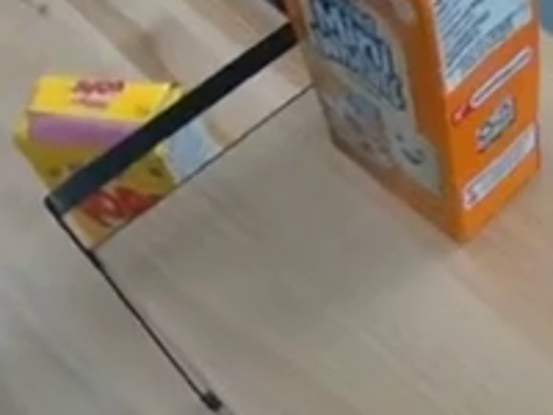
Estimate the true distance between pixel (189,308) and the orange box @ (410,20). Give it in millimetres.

144 millimetres

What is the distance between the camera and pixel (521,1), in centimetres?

25.5 centimetres

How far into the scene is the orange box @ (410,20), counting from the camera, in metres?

0.238 metres

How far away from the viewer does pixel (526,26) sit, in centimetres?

26.4 centimetres

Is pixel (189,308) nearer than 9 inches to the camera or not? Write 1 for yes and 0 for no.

0

